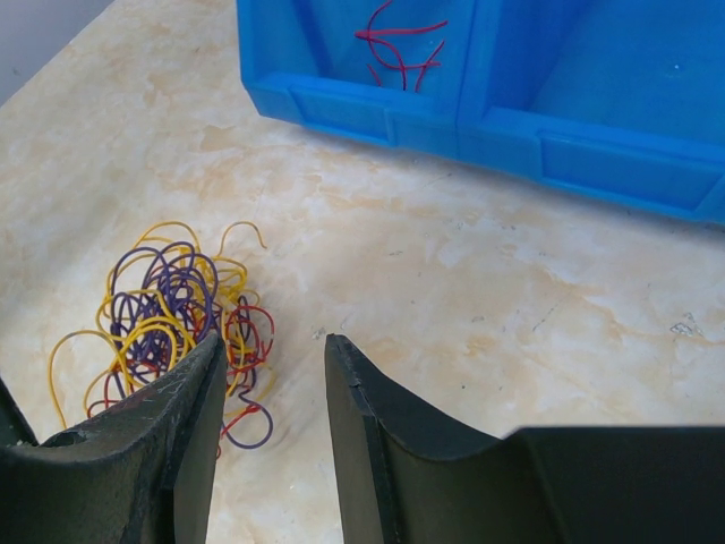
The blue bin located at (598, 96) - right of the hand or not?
Yes
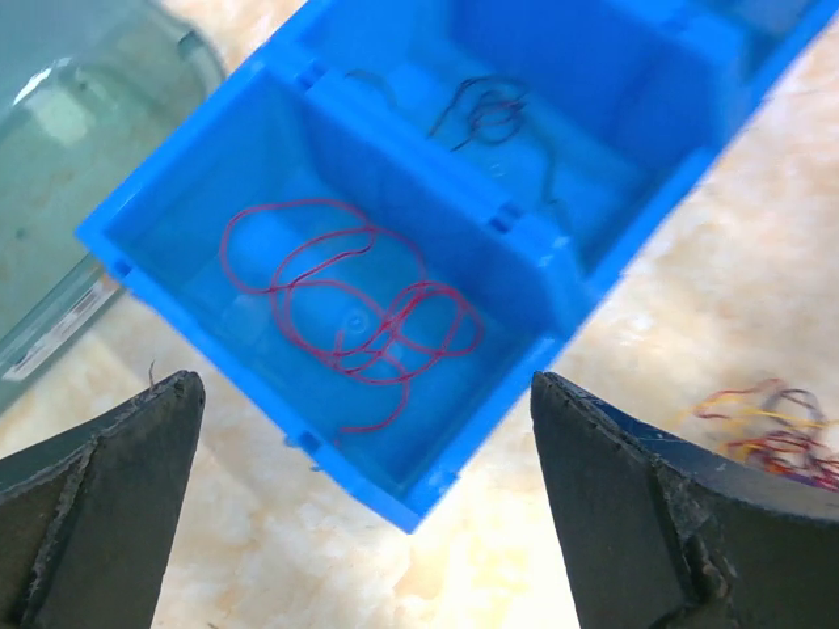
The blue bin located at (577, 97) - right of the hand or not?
Yes
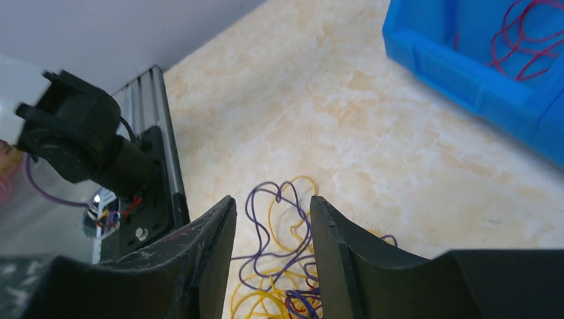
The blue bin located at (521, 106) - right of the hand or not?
Yes
